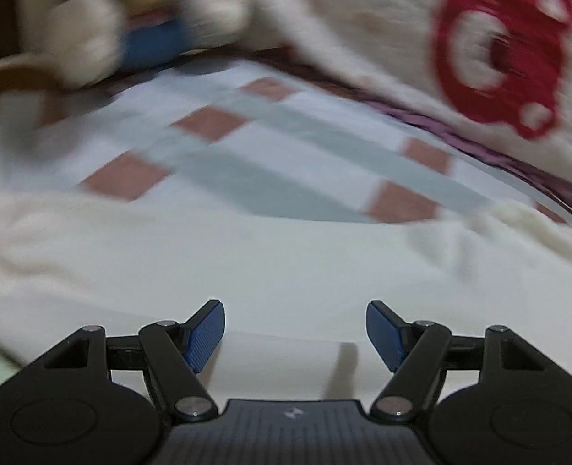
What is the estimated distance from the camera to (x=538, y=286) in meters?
0.274

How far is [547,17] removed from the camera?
0.942 feet

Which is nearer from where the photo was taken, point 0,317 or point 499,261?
point 0,317

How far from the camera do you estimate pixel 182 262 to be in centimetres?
23.9

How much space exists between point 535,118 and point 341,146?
0.965 ft

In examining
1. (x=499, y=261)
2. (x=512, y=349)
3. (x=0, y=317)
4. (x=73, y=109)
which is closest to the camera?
(x=512, y=349)

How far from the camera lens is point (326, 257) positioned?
10.39 inches

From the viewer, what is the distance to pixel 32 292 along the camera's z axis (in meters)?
0.196

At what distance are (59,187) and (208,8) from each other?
0.308 m

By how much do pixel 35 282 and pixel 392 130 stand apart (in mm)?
443

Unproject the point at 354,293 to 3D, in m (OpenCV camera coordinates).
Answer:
(0.049, 0.044, 0.243)

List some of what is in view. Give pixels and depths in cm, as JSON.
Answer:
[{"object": "checked bed sheet", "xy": [242, 145], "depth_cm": 35.4}, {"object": "cream fleece jacket", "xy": [206, 265], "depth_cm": 24.2}]

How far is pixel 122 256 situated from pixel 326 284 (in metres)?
0.152

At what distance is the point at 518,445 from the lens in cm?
4.2

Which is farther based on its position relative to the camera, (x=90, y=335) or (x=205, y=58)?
(x=205, y=58)

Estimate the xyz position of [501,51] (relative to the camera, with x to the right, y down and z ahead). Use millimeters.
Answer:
(291, -244, 353)

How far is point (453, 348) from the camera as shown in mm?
93

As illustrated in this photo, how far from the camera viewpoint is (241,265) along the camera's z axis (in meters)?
0.246
